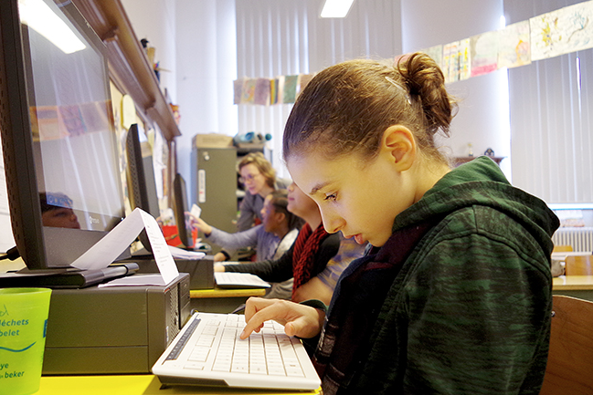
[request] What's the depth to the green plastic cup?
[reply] 50.7 centimeters
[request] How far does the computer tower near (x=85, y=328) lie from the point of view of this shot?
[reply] 59.2 centimeters
